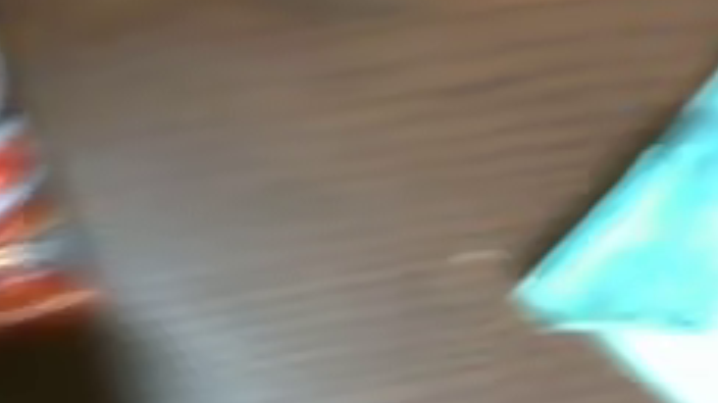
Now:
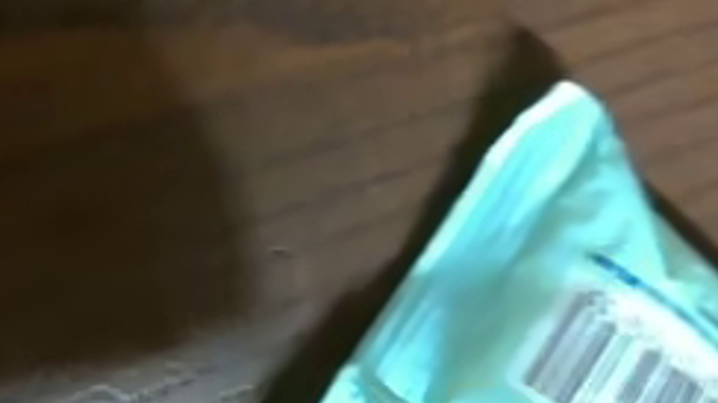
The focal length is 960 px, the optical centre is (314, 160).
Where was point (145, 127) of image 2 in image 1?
[566, 3]
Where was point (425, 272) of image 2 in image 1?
[701, 109]
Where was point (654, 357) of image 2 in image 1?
out of view
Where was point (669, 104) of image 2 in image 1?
out of view
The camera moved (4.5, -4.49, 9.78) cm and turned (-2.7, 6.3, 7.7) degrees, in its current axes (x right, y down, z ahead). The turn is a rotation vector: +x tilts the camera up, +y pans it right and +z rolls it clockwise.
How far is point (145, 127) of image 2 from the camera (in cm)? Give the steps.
Same point in image 1: (566, 3)
Lens distortion: small
Without the rotation = (566, 3) rotated by (2.7, -6.3, -7.7) degrees = (432, -65)
Shift in x = 432 - 145 = 287 px
Pixels from centre = 432 - 314 = 118 px
Depth = (focal length * move right - pixels from centre * move ahead) / shift = (960 * 4.5 - 118 * 9.78) / 287 = (4320 - 1154.04) / 287 = 3165.96 / 287 = 11.0 cm
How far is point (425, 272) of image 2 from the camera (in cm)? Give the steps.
Same point in image 1: (701, 109)
Lens distortion: small
Without the rotation = (701, 109) rotated by (2.7, -6.3, -7.7) degrees = (572, 23)
Shift in y = 23 - 272 = -249 px
Pixels from centre = 23 - 160 = -137 px
Depth = (focal length * move down - pixels from centre * move ahead) / shift = (960 * (-4.49) - (-137) * 9.78) / (-249) = (-4310.4 - (-1339.86)) / (-249) = -2970.54 / (-249) = 11.9 cm
